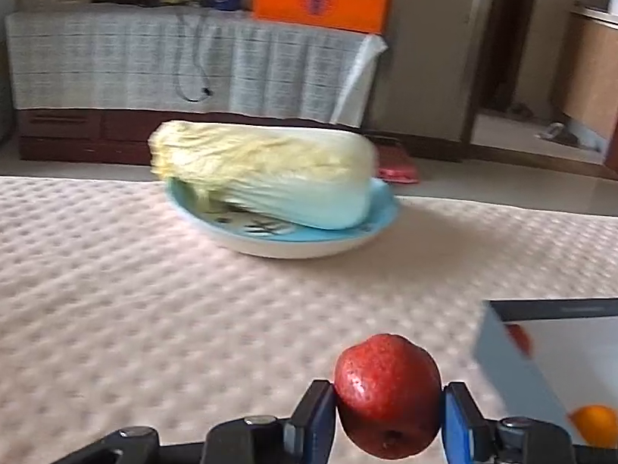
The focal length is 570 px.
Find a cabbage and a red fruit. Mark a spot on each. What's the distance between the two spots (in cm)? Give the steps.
Cabbage: pixel (304, 176), depth ≈ 44.5 cm
Red fruit: pixel (388, 384), depth ≈ 14.5 cm
Offset across the image ≈ 12.1 cm
Depth offset = 44.5 − 14.5 = 30.0 cm
Total distance = √(offset across the image² + depth offset²) = √(12.1² + 30.0²) = 32.3 cm
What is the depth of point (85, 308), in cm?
33.6
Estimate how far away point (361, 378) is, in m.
0.147
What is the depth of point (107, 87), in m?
1.564
